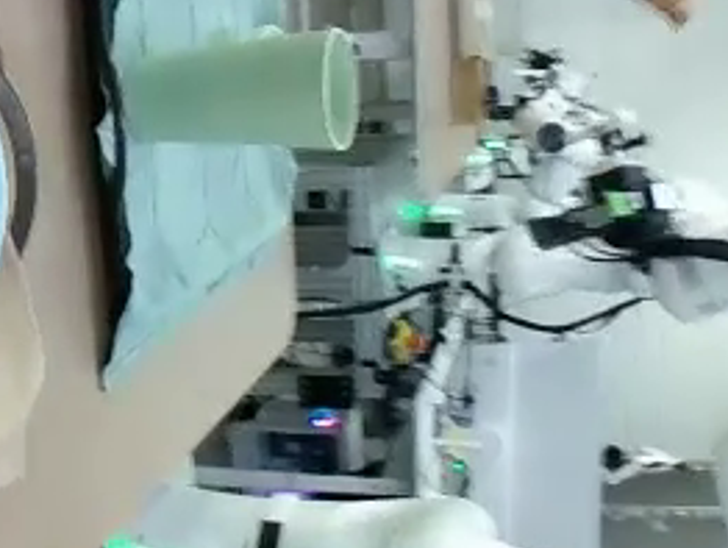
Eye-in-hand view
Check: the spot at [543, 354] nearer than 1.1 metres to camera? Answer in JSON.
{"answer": false}
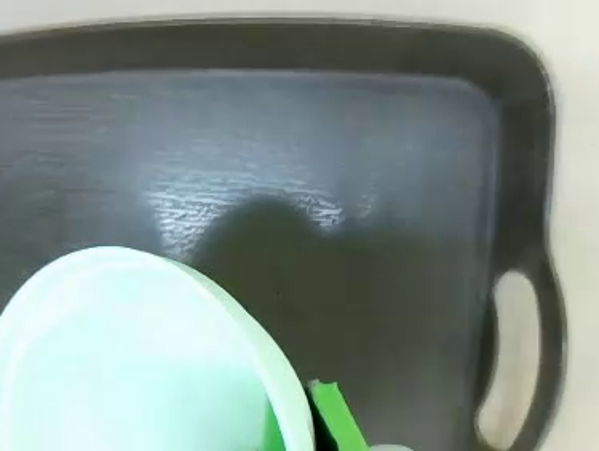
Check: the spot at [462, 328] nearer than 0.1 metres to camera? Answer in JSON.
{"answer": false}
